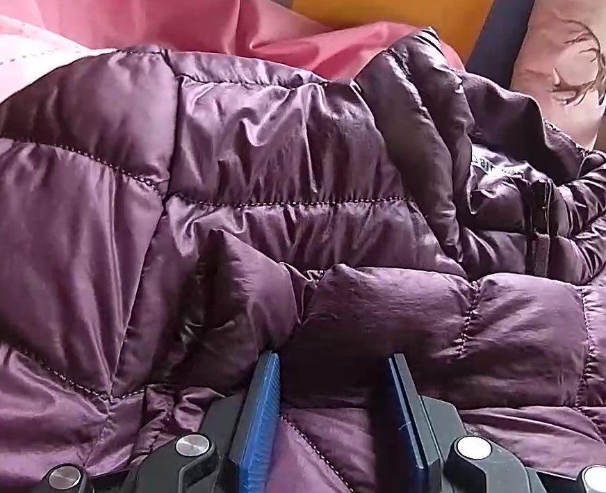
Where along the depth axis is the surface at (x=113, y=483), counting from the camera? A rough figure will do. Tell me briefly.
It's about 6 cm away.
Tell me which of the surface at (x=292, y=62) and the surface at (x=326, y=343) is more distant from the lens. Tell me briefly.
The more distant is the surface at (x=292, y=62).
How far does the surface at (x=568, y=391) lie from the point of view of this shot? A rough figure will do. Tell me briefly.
Looks like 11 cm.
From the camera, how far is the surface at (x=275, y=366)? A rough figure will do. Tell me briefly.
10 cm, roughly.
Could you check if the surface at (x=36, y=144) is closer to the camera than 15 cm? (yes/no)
Yes
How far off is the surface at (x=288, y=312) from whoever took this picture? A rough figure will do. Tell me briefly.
11 cm.
